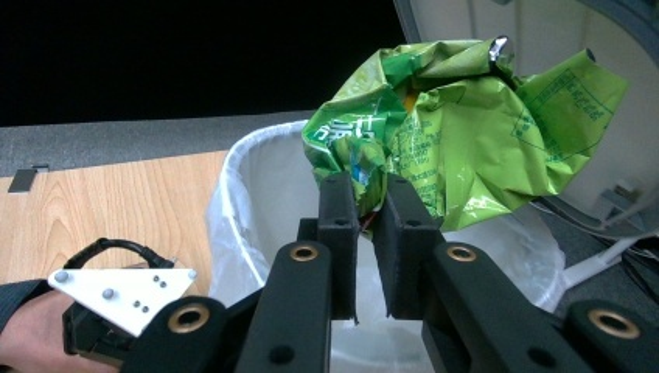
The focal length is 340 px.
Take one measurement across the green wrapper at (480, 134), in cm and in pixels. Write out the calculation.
Actual span: about 9.5 cm
Opposite edges: (303, 141), (605, 130)
Span in the image = sqrt((605 - 303)^2 + (141 - 130)^2) = 302 px
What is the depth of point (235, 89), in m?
1.365
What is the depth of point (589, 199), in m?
0.189
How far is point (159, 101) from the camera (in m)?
1.298
